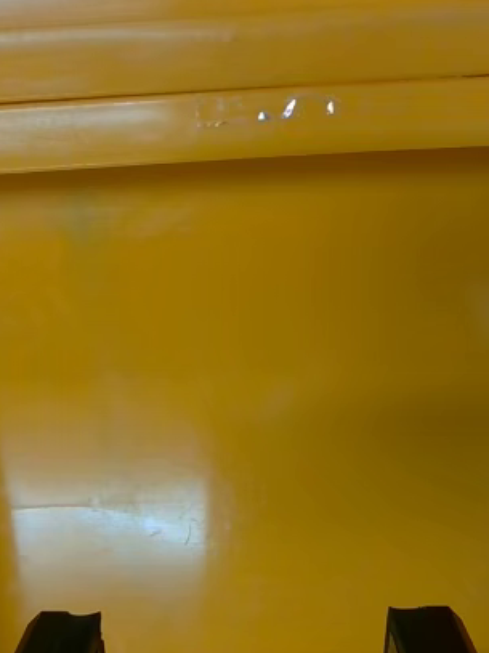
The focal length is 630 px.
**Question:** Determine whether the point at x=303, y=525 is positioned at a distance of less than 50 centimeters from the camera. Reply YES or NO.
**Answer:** YES.

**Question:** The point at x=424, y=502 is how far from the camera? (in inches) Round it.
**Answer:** About 10 inches.

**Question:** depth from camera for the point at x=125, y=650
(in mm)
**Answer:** About 283 millimeters.

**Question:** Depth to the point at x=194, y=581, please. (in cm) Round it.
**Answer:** About 27 centimeters.

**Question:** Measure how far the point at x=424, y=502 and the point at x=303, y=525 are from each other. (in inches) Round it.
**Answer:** About 2 inches.

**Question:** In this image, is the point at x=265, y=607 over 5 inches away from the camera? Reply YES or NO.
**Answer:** YES.

